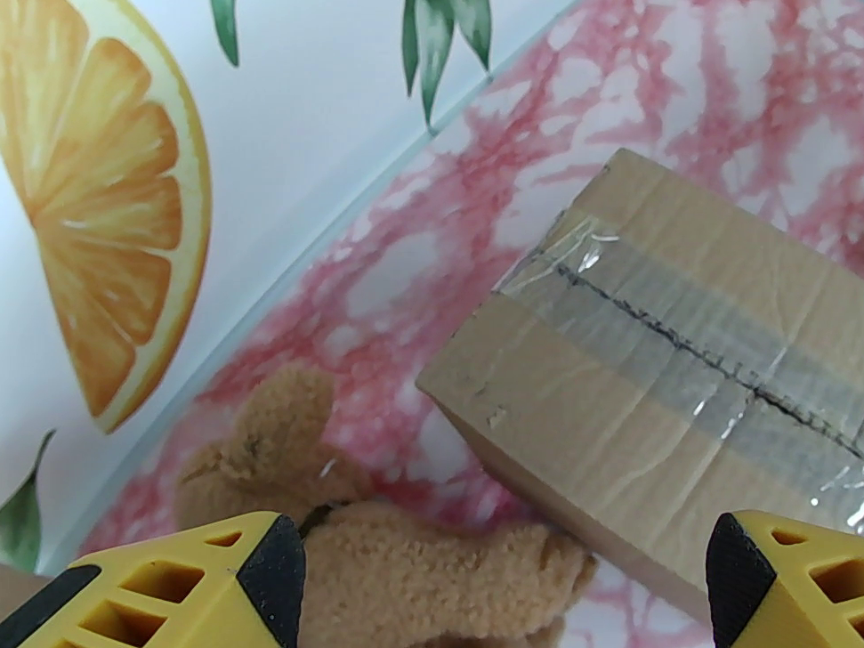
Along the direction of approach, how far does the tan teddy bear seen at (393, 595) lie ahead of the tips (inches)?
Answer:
I'd say 2.6 in.
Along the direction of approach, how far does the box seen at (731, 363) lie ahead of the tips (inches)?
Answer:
I'd say 3.6 in.
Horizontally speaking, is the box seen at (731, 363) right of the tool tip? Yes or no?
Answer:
Yes.
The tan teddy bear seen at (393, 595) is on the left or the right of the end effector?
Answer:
The answer is left.
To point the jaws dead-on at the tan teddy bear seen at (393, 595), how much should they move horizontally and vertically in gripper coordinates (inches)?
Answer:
Shift 1.4 in left and 5.5 in down.
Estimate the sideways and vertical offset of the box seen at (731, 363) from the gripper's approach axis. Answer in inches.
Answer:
Shift 3.5 in right and 1.6 in down.
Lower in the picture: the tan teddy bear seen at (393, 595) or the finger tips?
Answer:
In the picture, the tan teddy bear seen at (393, 595) appears lower than the finger tips.
